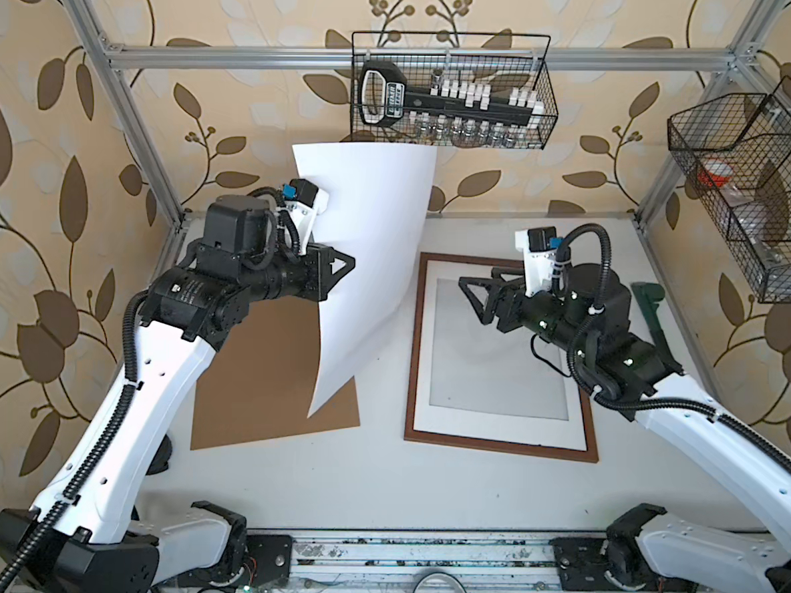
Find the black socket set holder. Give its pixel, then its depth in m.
(385, 95), 0.862 m
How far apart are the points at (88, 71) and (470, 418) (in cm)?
96.2
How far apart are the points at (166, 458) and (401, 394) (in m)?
0.431
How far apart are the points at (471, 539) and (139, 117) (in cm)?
103.6
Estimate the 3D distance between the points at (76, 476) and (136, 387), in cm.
7.8
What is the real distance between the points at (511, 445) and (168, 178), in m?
0.967
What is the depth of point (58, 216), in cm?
83.6
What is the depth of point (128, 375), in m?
0.429
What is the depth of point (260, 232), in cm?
53.3
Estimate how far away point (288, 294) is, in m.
0.595
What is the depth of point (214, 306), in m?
0.469
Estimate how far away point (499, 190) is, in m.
1.204
